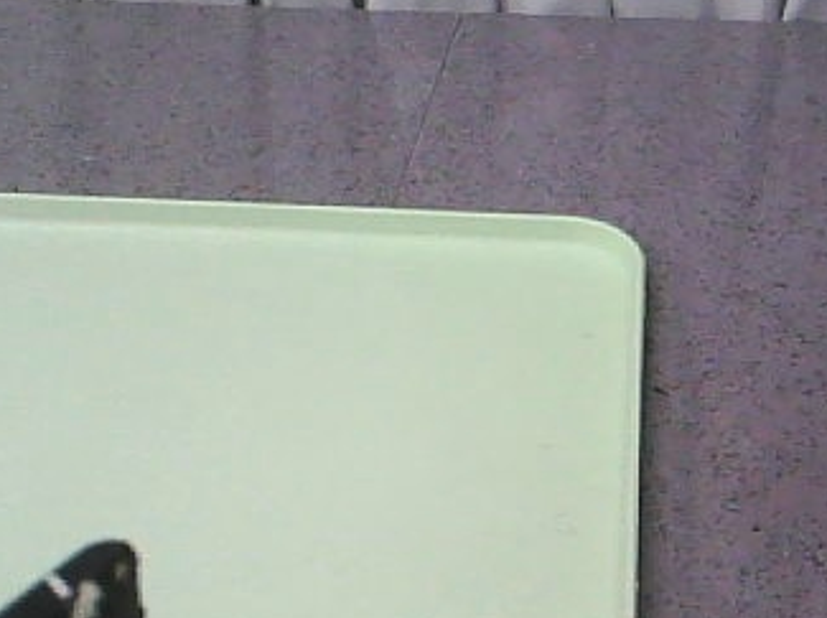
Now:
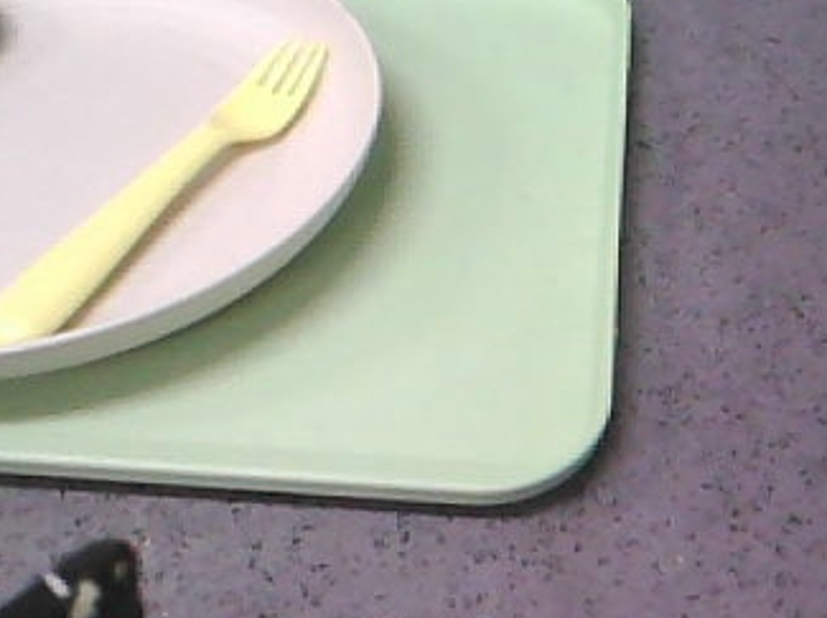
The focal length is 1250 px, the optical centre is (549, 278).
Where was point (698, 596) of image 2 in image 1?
out of view
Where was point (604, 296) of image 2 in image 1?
[624, 548]
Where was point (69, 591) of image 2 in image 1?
on the gripper
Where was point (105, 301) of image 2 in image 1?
hidden
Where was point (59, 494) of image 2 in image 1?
out of view
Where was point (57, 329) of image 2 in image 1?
hidden
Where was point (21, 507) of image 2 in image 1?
out of view
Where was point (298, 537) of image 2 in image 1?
out of view
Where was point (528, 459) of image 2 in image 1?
out of view
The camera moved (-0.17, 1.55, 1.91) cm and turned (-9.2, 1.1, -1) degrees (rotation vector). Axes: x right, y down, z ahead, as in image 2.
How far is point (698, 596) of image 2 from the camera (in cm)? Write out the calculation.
Match in image 1: out of view, so can't triangulate
Estimated depth ≈ 31.0 cm
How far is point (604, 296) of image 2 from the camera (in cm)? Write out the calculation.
Match in image 1: (624, 548)
Lens distortion: small
With the camera's turn undone = (624, 548) rotated by (9.2, -1.1, 1) degrees = (596, 344)
Parallax in y = 344 - 296 = 48 px
Pixels from centre = 344 - 278 = 66 px
Depth = (focal length * move down - pixels from centre * move ahead) / parallax = (1250 * 1.55 - 66 * 1.91) / 48 = (1937.5 - 126.06) / 48 = 1811.44 / 48 = 37.7 cm
